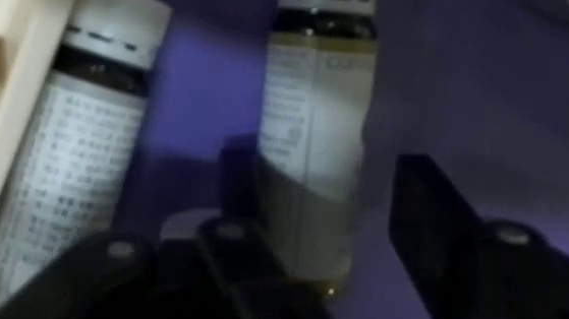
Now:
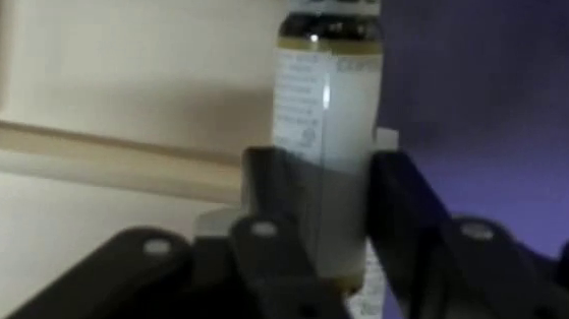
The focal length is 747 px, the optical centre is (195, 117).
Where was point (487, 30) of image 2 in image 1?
out of view
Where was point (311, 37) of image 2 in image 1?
moved
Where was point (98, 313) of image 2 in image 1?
on the gripper
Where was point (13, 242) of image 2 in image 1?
out of view
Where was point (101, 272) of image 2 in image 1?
on the gripper
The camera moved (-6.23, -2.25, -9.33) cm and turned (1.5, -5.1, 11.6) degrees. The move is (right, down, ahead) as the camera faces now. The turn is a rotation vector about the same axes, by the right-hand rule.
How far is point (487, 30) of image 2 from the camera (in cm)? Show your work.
Same point in image 1: out of view, so can't triangulate
Estimated depth ≈ 27.2 cm
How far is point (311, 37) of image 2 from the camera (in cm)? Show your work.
Same point in image 1: it moved, so can't triangulate
Estimated depth ≈ 16.0 cm
